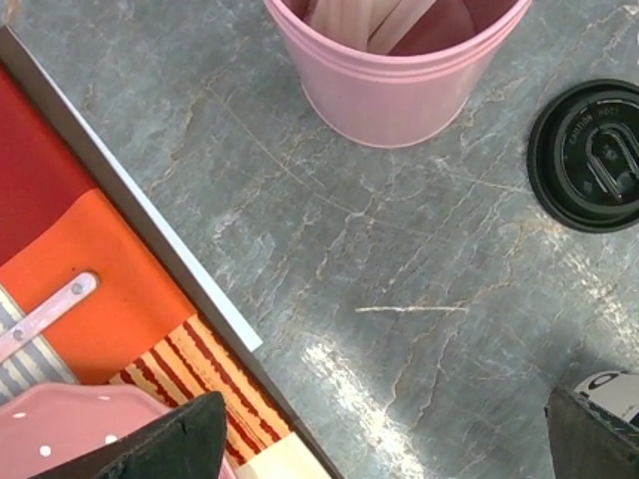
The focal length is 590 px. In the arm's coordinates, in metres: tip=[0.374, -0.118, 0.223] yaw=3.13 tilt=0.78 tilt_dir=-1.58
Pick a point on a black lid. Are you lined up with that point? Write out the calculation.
Black lid: at (602, 145)
Where the gripper would land, going straight down: (391, 322)
Gap right in the image ≈ 0.123 m
Gap up in the image ≈ 0.102 m
Image right, in the arm's axes = (cos(yaw), sin(yaw)) = (cos(3.13), sin(3.13)) = (-1.000, 0.012)
Image up, in the arm's axes = (-sin(yaw), cos(yaw)) = (-0.012, -1.000)
Move = gap right × image right + gap up × image up = 0.123 × (-1.000, 0.012) + 0.102 × (-0.012, -1.000) = (-0.124, -0.101) m
New position = tip + move = (0.374, -0.118) + (-0.124, -0.101) = (0.250, -0.219) m
Distance to move = √((-0.124)² + (-0.101)²) = 0.160 m
Lined up (within 0.02 m)? 0.160 ≥ 0.02, so no
